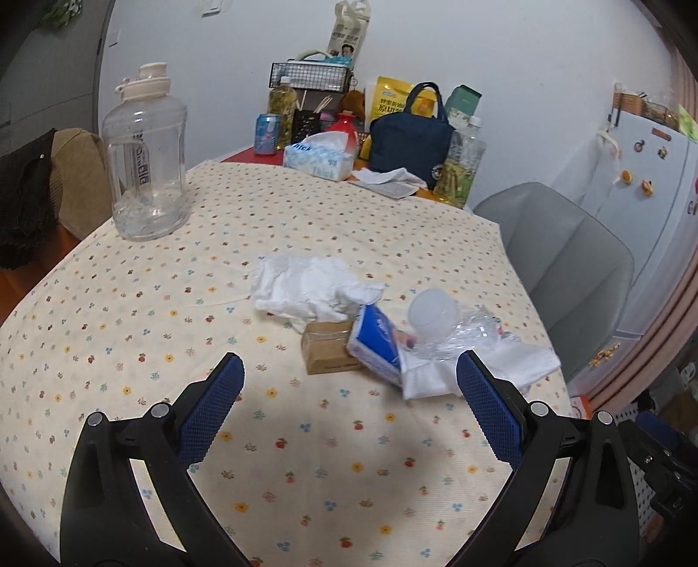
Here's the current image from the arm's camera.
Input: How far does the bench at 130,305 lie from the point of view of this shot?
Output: 20 cm
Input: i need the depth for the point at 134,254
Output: 25 cm
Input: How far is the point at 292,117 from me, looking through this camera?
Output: 71 cm
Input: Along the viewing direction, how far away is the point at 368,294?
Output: 20 cm
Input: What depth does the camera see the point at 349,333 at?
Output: 20 cm
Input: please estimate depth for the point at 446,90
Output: 75 cm
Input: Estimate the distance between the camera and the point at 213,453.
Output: 13 cm
